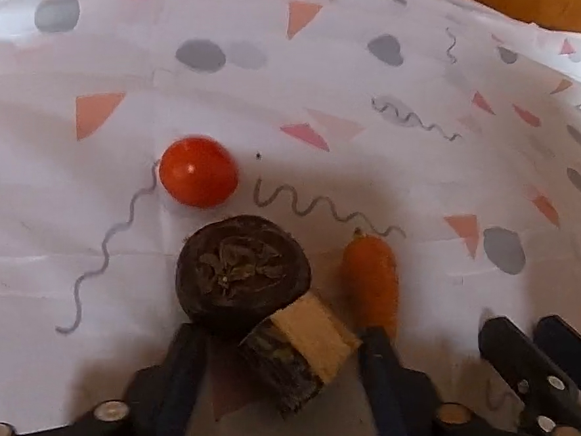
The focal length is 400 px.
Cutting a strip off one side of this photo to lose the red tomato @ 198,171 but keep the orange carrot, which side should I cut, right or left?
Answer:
Left
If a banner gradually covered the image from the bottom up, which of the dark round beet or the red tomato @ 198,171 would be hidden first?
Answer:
The dark round beet
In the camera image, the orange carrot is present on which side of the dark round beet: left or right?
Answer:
Right
